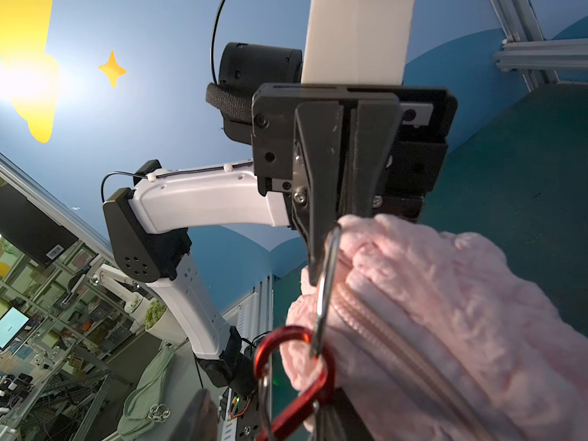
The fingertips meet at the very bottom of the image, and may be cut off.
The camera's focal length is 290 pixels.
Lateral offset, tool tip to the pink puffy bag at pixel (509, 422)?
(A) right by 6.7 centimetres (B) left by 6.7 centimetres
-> A
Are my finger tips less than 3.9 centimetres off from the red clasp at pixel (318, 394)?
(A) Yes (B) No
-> A
